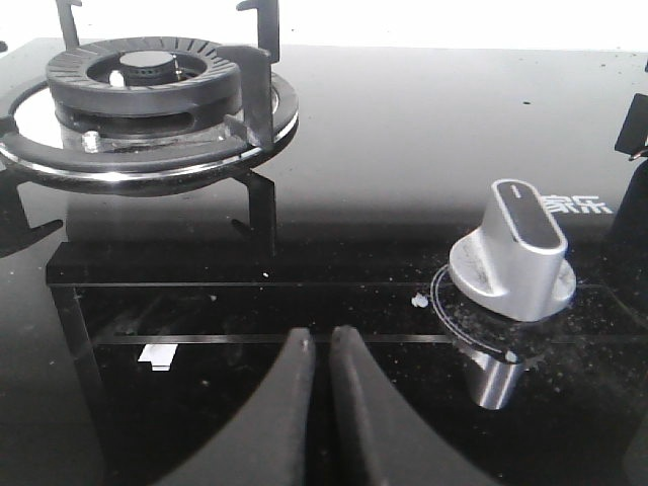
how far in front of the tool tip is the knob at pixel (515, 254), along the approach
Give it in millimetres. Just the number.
43
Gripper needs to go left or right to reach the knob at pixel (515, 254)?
right
